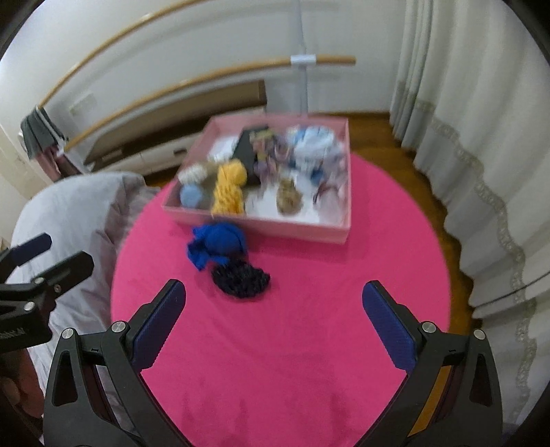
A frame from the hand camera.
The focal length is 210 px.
dist the yellow crocheted toy at 229,188 to the spot at 184,75:
1211 mm.
measured depth of the yellow crocheted toy at 229,188:
304 mm.
the spot at 184,75 camera distance:
999 mm.
depth reading for the spot at 214,64:
973 mm.
depth of the spot at 387,88:
1177 mm.
depth reading for the spot at 324,177:
325 mm.
shallower of the spot at 337,297 and the spot at 234,112:
The spot at 337,297.
depth to the spot at 140,318:
69 mm.
